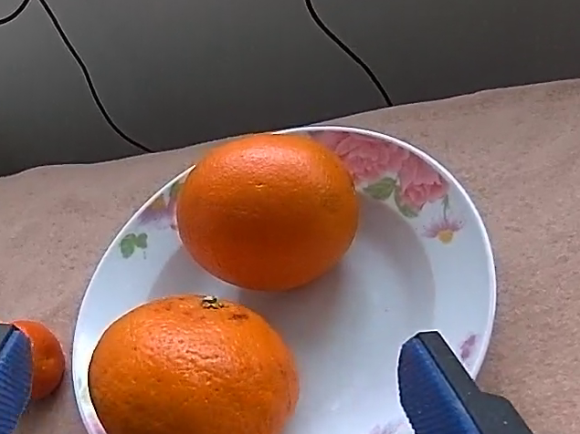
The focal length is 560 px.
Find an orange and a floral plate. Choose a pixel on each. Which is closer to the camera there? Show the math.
Orange: at (195, 383), depth: about 16.5 cm
Floral plate: at (413, 272), depth: about 21.4 cm
Depths: 16.5 < 21.4
Closer to the camera: orange
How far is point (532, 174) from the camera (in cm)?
23.0
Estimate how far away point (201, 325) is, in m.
0.18
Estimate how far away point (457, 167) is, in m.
0.25
